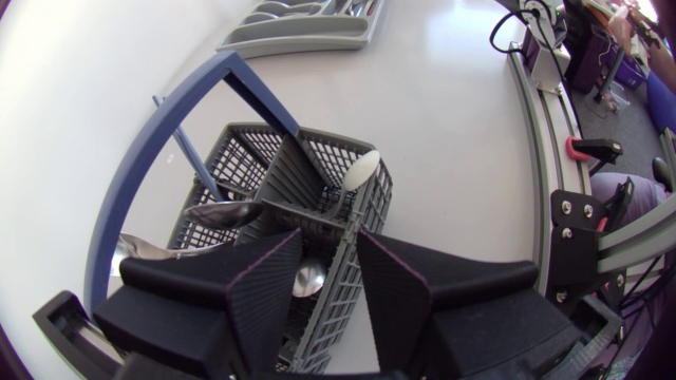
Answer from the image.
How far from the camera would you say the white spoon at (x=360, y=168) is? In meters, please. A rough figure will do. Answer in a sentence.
The z-distance from the camera to the white spoon at (x=360, y=168) is 0.16 m.
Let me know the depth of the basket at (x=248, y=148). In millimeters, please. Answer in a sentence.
Measured from the camera, the basket at (x=248, y=148) is 232 mm away.
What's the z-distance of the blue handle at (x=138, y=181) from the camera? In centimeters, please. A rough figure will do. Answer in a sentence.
From the viewpoint of this photo, the blue handle at (x=138, y=181) is 8 cm away.
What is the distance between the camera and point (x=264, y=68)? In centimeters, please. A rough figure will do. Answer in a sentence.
The depth of point (x=264, y=68) is 45 cm.
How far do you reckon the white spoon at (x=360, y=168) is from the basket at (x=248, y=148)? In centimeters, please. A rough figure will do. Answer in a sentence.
The 3D distance between the white spoon at (x=360, y=168) and the basket at (x=248, y=148) comes to 13 cm.
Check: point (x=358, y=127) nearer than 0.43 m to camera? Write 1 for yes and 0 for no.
1
